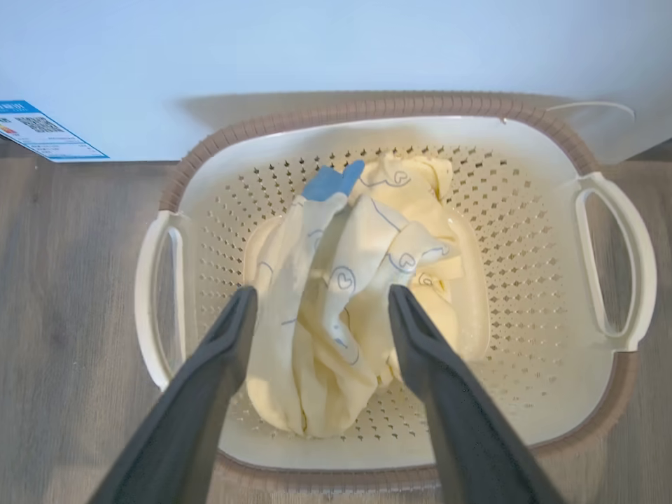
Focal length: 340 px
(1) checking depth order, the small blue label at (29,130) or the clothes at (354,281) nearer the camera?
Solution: The clothes is in front.
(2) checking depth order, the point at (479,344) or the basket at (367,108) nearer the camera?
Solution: The basket at (367,108) is in front.
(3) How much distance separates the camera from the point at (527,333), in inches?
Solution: Roughly 10.5 inches.
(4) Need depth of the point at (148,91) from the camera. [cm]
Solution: Roughly 23.4 centimeters from the viewpoint.
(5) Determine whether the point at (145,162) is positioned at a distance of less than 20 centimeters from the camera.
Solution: No.
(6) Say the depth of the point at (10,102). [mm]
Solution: Depth: 244 millimeters.
